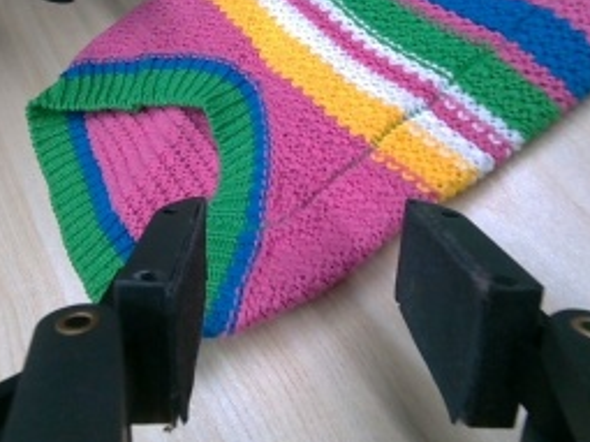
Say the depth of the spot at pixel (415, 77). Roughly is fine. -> 164 mm.
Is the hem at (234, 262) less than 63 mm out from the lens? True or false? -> False.
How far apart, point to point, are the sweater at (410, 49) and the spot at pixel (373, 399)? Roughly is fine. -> 110 mm.
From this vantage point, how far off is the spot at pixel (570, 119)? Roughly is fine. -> 154 mm.
